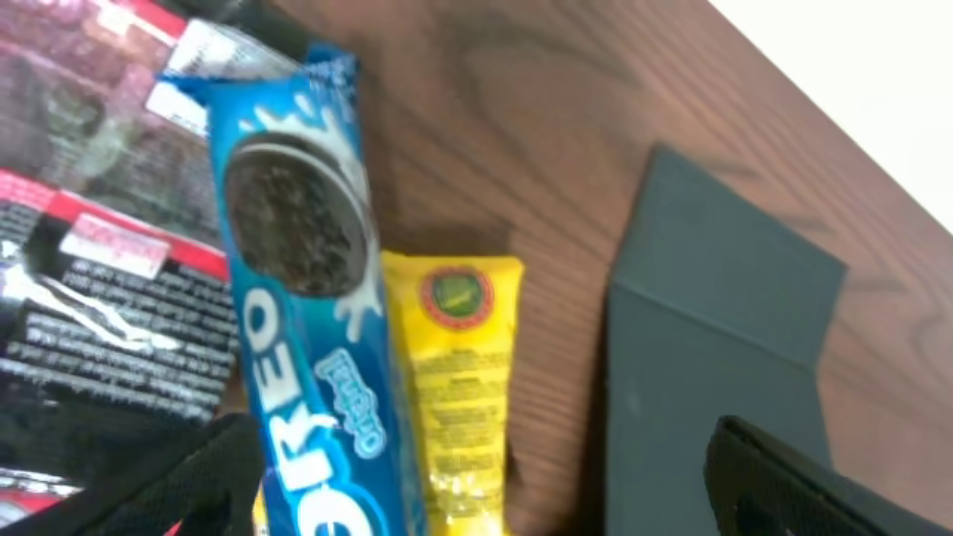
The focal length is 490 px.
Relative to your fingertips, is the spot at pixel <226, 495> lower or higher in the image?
lower
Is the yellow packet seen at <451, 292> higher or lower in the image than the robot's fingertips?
higher
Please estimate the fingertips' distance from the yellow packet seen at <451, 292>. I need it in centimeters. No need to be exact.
9cm
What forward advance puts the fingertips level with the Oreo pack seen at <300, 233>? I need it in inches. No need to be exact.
2in
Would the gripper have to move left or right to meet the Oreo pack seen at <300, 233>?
left
